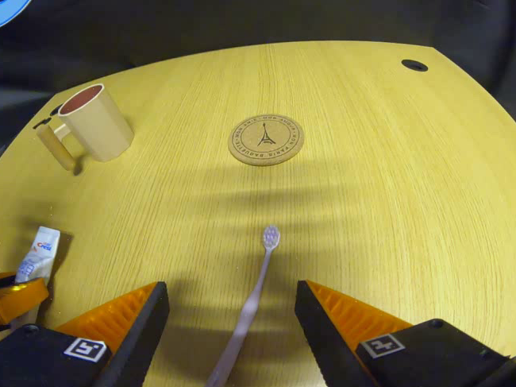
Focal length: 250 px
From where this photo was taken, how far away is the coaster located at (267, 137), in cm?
29.9 cm.
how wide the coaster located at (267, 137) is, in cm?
8.8 cm.
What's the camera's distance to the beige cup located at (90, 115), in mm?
294 mm.
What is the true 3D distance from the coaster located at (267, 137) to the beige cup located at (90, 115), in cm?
22.9 cm.
